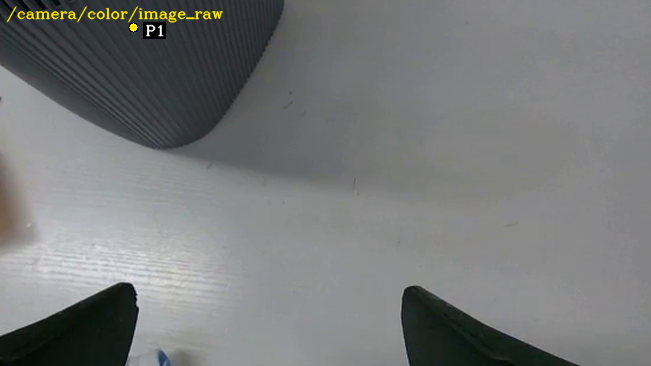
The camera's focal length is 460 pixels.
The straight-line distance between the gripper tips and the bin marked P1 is 15.0 cm.
